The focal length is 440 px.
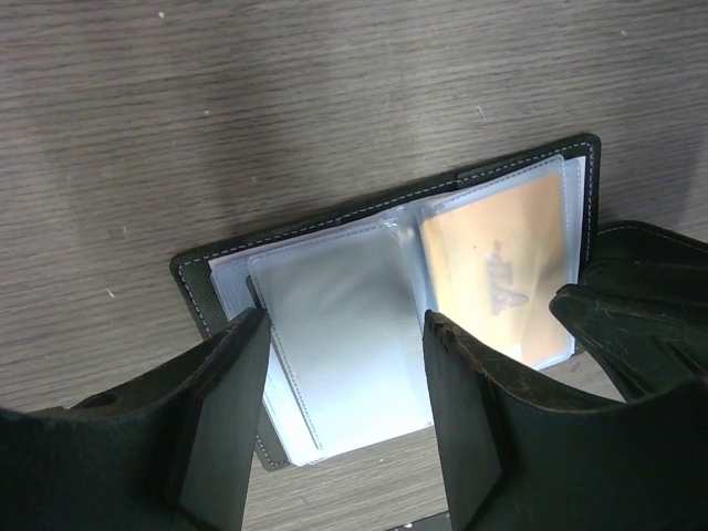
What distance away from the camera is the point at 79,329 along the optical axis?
0.144 meters

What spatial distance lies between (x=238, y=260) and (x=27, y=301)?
2.66 inches

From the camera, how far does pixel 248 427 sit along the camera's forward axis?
0.381 ft

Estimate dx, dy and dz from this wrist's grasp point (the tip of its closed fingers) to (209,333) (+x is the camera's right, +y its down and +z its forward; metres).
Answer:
(-0.048, 0.005, 0.005)

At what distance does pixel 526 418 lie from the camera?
0.204ft

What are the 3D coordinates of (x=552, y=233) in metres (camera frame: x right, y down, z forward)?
(0.076, -0.013, 0.166)

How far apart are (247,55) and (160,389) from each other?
93 mm

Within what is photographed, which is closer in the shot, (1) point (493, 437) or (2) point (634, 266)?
(1) point (493, 437)

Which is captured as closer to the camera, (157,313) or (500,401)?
(500,401)

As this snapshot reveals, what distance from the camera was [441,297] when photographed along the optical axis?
0.534 feet

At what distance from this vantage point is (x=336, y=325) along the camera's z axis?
157mm

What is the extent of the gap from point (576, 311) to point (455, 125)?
7.9 centimetres

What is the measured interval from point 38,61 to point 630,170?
0.200 meters

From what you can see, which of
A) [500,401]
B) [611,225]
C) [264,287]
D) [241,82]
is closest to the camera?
[500,401]

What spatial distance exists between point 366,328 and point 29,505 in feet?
0.407

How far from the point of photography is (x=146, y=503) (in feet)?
0.208

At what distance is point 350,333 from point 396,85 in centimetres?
8.6

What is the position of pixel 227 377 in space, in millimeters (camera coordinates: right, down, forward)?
(-28, 24, 96)

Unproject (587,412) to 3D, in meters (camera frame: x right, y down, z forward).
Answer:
(0.025, 0.015, 0.046)

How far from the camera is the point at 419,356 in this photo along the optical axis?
173 millimetres

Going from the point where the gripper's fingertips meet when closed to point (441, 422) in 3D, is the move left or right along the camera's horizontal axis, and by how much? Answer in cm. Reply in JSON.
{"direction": "right", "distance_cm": 2.7}

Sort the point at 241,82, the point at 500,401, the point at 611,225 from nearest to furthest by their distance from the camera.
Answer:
the point at 500,401 → the point at 241,82 → the point at 611,225

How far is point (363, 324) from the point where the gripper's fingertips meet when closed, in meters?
0.013

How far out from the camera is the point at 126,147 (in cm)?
12.4

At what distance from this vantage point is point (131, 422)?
0.179 ft

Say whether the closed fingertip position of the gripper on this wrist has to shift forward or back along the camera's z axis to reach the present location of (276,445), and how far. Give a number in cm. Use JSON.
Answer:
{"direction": "forward", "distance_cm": 3.0}
